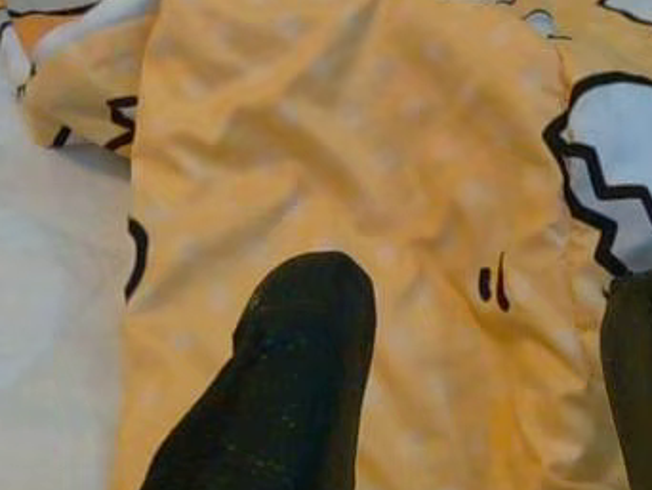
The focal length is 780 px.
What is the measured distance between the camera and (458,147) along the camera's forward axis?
0.31 meters

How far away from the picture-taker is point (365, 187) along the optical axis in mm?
328

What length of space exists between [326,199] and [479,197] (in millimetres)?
68

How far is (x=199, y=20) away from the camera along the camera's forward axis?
32.8cm

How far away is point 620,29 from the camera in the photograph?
1.687ft

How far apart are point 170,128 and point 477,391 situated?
170 millimetres

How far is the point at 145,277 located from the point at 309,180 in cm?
8.0

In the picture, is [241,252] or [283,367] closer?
[283,367]

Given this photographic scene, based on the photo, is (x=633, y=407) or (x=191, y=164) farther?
(x=191, y=164)

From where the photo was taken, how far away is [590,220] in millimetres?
297

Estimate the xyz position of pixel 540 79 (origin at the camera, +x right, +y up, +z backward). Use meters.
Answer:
(0.088, 0.068, -0.311)

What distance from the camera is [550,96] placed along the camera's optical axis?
0.31 meters

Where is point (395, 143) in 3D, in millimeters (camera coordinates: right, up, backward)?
(29, 41, -315)

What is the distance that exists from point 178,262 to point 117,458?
8.3 cm

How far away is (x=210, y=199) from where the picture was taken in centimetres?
34.2

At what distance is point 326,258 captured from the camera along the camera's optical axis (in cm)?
9.9

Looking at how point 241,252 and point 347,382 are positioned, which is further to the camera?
point 241,252
